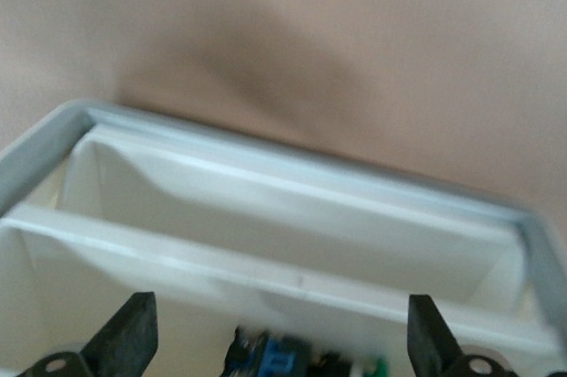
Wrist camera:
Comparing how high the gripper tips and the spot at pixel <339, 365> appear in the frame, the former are higher.
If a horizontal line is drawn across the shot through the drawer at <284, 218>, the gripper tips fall below it.
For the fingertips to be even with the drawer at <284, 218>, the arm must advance 3.5 in.
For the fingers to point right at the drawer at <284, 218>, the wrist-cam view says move up.
